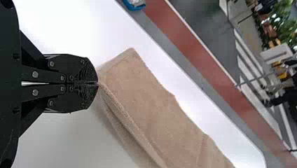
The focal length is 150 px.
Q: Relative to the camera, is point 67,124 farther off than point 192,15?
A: nope
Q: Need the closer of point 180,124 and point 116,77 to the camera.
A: point 116,77
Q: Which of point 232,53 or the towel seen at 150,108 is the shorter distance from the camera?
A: towel seen at 150,108
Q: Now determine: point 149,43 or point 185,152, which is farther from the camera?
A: point 149,43
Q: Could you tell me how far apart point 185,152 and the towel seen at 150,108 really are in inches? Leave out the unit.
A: 6.1
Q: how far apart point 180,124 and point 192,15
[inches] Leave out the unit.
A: 136.5
